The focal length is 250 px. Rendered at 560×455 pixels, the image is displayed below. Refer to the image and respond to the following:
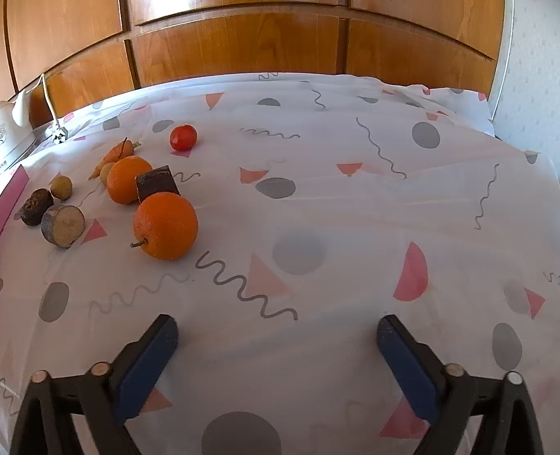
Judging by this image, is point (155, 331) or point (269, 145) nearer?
point (155, 331)

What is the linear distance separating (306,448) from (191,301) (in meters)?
0.09

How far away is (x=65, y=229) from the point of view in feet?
0.45

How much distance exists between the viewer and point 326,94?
0.29 meters

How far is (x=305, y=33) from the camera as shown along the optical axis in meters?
0.34

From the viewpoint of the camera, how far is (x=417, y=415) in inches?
2.25

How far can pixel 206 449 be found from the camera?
0.07 meters

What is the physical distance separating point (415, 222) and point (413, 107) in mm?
243

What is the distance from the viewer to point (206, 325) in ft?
0.36

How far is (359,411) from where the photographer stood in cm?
7.9

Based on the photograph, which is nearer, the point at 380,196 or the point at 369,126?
the point at 380,196

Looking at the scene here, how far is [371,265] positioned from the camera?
134 millimetres

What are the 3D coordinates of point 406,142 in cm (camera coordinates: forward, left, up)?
(21.3, -12.4, 8.5)

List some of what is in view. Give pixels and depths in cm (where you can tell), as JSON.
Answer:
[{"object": "red tomato", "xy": [183, 136], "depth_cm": 22.8}, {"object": "dark brown chunk", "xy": [156, 182], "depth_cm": 14.3}, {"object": "dark fruit", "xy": [35, 206]}, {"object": "carrot", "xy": [114, 154], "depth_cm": 22.1}]

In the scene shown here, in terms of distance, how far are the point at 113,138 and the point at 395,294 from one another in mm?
364

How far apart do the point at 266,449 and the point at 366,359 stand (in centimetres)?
5.9

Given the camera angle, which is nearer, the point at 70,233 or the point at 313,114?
the point at 70,233

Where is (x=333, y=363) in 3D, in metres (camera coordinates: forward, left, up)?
(0.096, -0.024, -0.059)
